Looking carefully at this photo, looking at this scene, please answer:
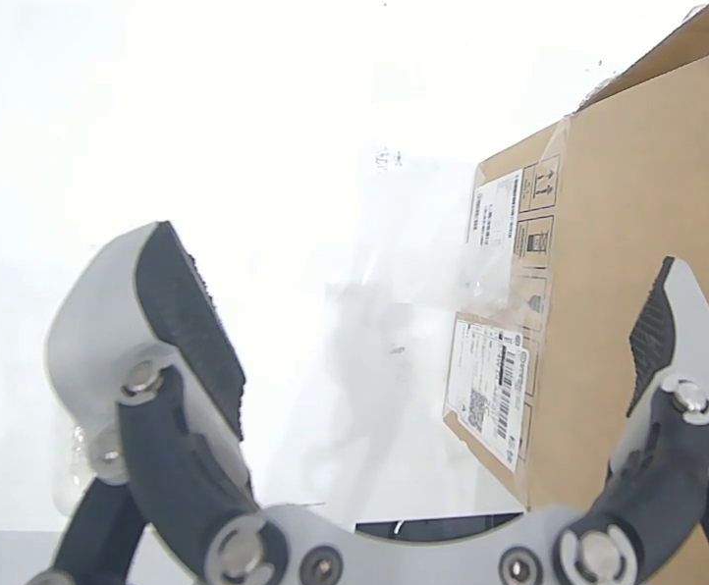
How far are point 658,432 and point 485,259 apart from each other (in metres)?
0.29

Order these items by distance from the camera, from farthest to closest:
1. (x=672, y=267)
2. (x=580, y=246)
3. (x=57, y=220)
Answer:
(x=57, y=220) → (x=580, y=246) → (x=672, y=267)

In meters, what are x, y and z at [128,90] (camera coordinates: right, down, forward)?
(-0.178, -0.158, 0.375)

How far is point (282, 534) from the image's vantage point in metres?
0.07

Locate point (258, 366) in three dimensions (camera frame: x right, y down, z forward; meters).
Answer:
(-0.077, 0.059, 0.404)

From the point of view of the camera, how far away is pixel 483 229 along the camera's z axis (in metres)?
0.38

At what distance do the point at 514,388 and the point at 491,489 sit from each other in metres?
0.20

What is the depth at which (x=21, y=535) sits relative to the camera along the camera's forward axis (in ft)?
1.29

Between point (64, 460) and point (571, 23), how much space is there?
584 millimetres

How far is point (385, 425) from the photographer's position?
0.42m

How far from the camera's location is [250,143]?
1.278ft

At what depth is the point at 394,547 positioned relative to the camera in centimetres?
6.4

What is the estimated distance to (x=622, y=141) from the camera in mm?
204

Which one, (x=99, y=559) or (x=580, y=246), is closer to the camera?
(x=99, y=559)

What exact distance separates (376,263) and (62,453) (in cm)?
28.0

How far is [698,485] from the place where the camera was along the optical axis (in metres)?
0.07

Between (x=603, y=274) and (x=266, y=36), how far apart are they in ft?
1.09

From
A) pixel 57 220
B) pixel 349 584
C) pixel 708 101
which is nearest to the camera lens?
pixel 349 584

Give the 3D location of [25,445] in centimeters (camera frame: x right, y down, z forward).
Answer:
(-24.5, 11.3, 38.7)

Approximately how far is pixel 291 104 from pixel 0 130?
217 millimetres

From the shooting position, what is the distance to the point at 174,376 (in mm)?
92

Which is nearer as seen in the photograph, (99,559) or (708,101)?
(99,559)

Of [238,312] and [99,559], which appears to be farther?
[238,312]
